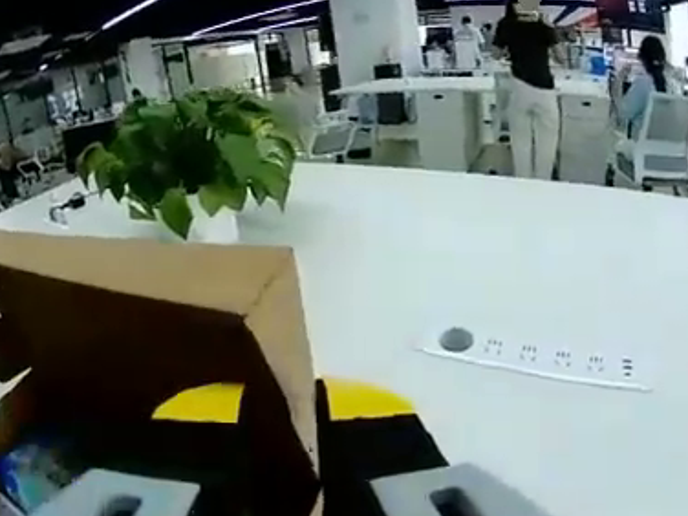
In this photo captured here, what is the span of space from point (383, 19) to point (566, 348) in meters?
5.287

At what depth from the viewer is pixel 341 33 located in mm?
4828

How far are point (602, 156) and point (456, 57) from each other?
3.009 metres

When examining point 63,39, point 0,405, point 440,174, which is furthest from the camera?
point 63,39

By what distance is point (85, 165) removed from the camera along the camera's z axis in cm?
51.0

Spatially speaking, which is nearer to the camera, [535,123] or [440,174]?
[440,174]

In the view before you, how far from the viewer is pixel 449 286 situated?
0.510m

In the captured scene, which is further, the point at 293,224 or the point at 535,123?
the point at 535,123

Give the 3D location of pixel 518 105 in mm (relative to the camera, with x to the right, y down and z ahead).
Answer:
(1154, -922, 2149)

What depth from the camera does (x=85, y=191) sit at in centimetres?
115.7

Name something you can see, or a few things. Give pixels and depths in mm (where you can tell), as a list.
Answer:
- table (575, 275): 487 mm
- power strip (537, 359): 372 mm
- packet (33, 482)

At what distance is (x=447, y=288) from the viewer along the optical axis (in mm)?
507

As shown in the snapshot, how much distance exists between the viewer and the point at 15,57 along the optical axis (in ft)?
11.511

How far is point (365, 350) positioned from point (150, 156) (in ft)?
1.279

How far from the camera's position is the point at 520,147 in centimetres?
229.5

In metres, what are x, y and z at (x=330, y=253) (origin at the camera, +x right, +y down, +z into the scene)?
(-0.022, -0.007, 0.621)

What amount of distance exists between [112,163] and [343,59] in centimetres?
524.6

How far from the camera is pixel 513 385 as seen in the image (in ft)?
1.145
